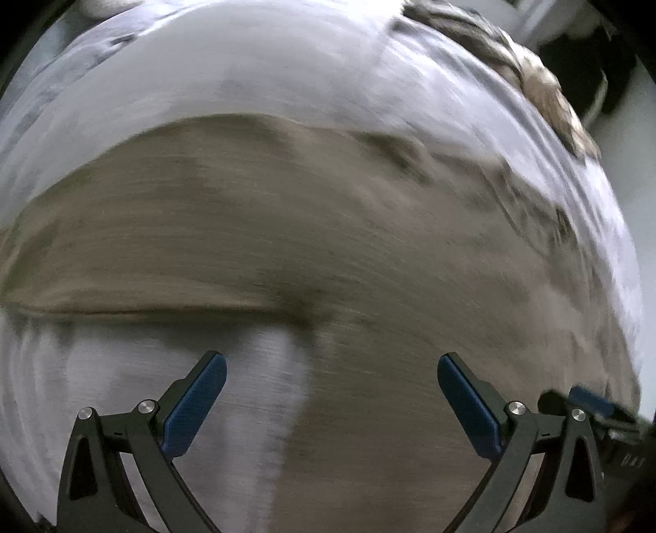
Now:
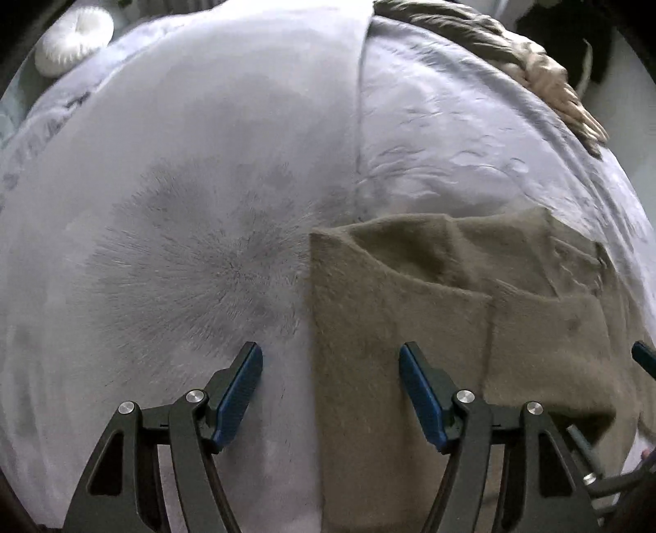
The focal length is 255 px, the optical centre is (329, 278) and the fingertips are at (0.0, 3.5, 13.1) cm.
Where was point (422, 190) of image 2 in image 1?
[403, 124]
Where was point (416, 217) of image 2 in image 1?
[393, 135]
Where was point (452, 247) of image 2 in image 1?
[419, 157]
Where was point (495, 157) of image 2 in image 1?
[469, 123]
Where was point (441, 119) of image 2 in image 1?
[431, 93]
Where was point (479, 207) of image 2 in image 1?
[446, 144]
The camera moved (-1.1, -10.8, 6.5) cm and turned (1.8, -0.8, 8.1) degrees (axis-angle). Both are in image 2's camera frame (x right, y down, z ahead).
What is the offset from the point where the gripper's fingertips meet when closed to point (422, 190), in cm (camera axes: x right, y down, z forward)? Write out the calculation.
In image 1: (403, 124)
Lens distortion: too large to triangulate
Depth by eye ≈ 18.2 cm
Right of the camera ≈ 7.3 cm
Down from the camera ≈ -7.0 cm
From the fingertips = (right, down, depth) - fingertips = (7.3, -7.0, 18.2) - (0.0, 3.5, 13.1) = (7.3, -10.5, 5.1) cm
Between the fingers? no
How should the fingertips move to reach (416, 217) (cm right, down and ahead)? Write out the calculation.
In image 1: (393, 135)
Lens distortion: too large to triangulate
Depth by eye ≈ 15.0 cm
Right of the camera ≈ 5.5 cm
Down from the camera ≈ -3.8 cm
From the fingertips = (right, down, depth) - fingertips = (5.5, -3.8, 15.0) - (0.0, 3.5, 13.1) = (5.5, -7.3, 1.9) cm
Between the fingers? no
